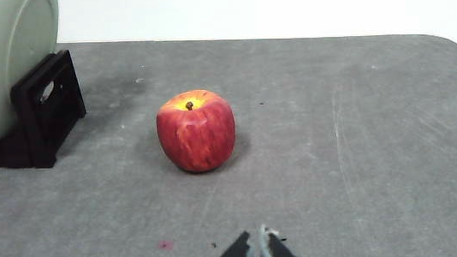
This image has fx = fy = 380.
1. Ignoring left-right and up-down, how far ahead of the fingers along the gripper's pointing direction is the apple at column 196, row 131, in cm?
Approx. 20.6 centimeters.
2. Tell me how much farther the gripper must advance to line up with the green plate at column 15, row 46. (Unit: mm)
That'd be 225 millimeters.
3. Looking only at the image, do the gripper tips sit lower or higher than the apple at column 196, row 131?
In the image, the gripper tips appear lower than the apple at column 196, row 131.
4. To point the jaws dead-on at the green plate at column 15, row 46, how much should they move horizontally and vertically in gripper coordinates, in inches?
The gripper should go 8.1 inches left and 1.9 inches up.
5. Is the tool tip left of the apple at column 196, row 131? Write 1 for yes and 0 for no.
0
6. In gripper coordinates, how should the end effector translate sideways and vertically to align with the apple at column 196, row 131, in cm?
To center the apple at column 196, row 131 on the tool axis, the gripper moves 5.6 centimeters left and 2.1 centimeters down.
